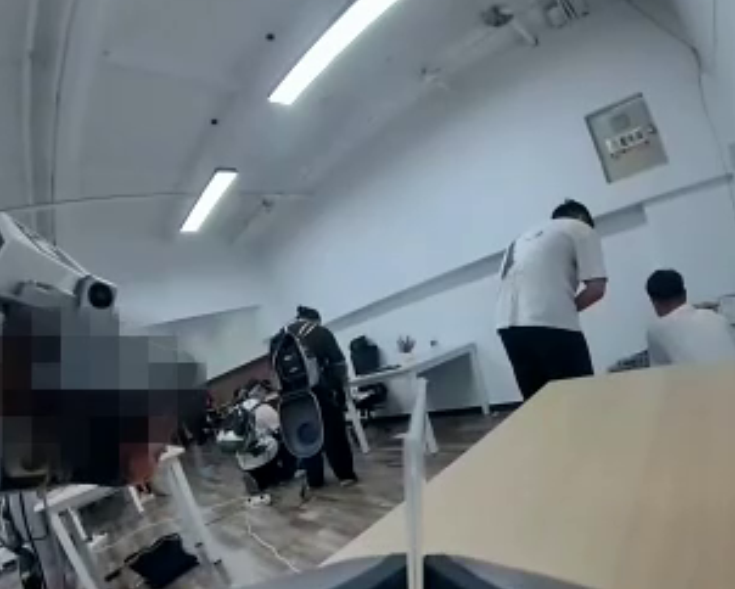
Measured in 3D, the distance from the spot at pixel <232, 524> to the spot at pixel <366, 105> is 3.91 meters.
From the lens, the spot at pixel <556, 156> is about 2.65 meters away.
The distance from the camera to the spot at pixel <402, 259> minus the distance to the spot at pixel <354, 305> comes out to -0.63 meters.
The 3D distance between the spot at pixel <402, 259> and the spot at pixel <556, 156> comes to 1.78 meters.
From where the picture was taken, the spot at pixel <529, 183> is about 2.84 meters away.
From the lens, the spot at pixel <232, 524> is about 2.50 meters away.
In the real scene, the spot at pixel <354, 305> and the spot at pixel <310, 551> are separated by 3.04 meters, point to point.
